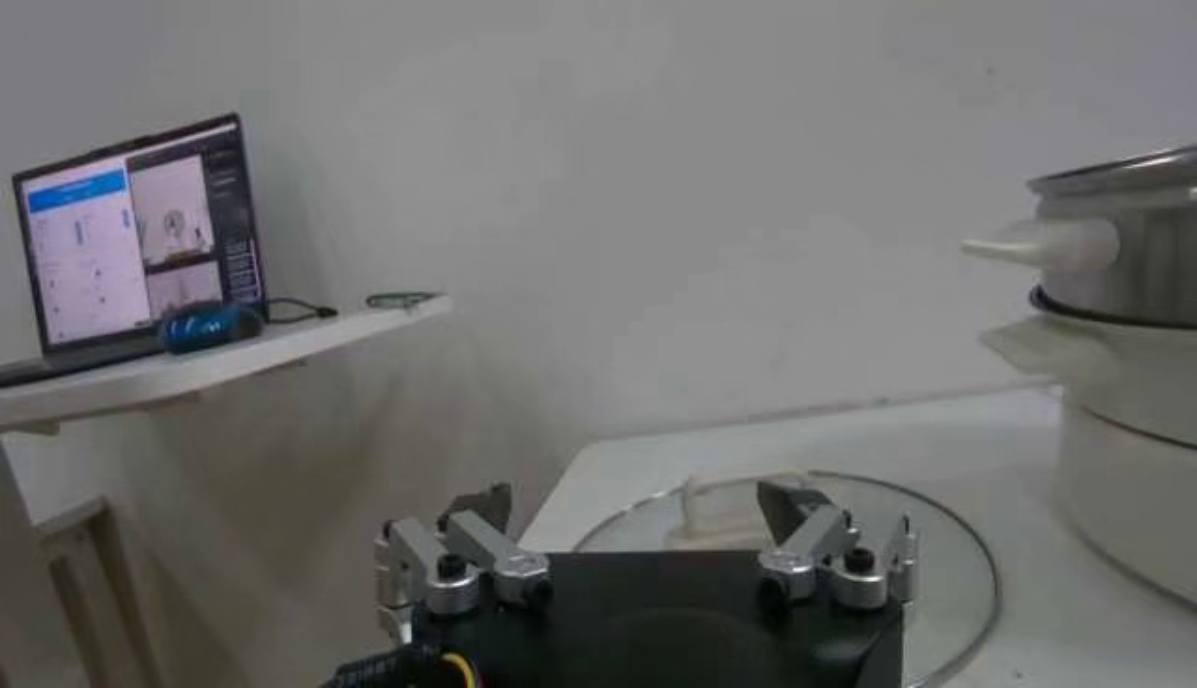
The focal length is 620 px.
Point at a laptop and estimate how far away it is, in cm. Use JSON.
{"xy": [139, 232], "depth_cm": 75.8}
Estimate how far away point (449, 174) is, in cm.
74.3
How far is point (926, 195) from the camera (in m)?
0.63
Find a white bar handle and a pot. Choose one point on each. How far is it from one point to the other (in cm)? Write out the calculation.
White bar handle: at (1050, 243), depth ≈ 30.5 cm
Pot: at (1108, 240), depth ≈ 28.9 cm
Difference across the image ≈ 1.6 cm
Depth difference = 30.5 - 28.9 = 1.6 cm
Total distance = √(difference across the image² + depth difference²) = √(1.6² + 1.6²) = 2.3 cm
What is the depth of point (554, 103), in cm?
69.7
